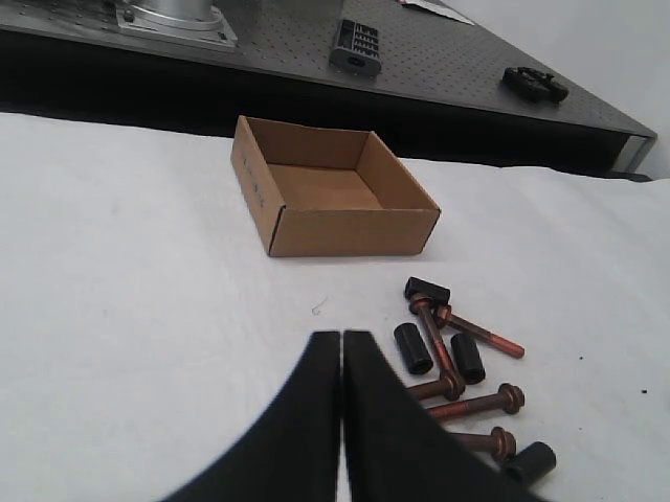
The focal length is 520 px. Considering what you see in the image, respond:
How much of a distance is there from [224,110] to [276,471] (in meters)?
0.555

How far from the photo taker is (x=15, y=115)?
0.459m

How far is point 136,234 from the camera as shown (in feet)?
1.248

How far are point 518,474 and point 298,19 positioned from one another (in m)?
0.688

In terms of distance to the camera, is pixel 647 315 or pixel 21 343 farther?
pixel 647 315

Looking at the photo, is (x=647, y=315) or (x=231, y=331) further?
(x=647, y=315)

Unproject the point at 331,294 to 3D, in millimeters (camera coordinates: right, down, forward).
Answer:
(-3, 49, 390)

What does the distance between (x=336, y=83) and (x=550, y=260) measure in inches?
12.25

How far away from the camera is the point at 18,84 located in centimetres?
50.1

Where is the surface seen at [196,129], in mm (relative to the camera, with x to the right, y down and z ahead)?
(-154, -111, 573)

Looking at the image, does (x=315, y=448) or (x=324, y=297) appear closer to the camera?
(x=315, y=448)

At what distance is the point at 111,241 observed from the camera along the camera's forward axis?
0.367 meters

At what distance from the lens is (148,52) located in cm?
52.2

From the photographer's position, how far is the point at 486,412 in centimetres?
33.9

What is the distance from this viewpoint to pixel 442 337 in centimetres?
38.6

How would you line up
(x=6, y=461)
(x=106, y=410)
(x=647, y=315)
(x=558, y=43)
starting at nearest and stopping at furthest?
(x=6, y=461)
(x=106, y=410)
(x=647, y=315)
(x=558, y=43)

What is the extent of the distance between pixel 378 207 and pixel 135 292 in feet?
0.831

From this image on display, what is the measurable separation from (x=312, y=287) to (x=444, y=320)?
0.102m

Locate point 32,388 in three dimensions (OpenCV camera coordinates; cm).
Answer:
(-15.3, 8.1, 26.4)

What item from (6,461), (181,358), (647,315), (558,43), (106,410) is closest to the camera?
(6,461)

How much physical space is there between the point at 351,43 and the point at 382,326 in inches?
17.44

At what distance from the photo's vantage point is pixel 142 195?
0.421 metres

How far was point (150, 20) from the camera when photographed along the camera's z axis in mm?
557
